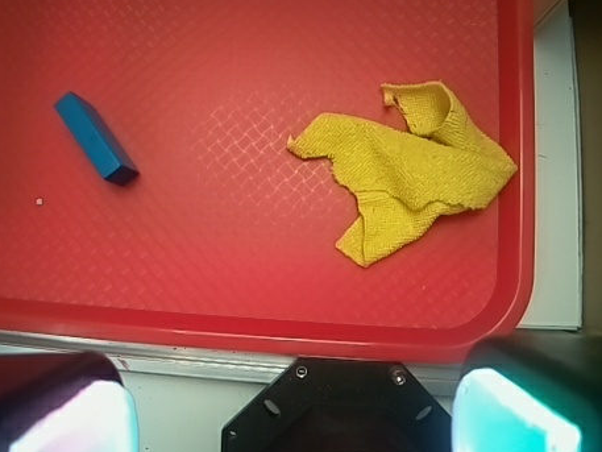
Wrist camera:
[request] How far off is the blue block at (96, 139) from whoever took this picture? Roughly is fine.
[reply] 10 inches
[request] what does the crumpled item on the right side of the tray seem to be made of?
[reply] It looks like woven textile fabric.
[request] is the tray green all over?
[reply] No, the tray is red.
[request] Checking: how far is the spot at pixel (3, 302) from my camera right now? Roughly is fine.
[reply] 11 inches
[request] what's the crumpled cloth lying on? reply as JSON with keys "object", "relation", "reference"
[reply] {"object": "crumpled cloth", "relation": "on", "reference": "tray"}
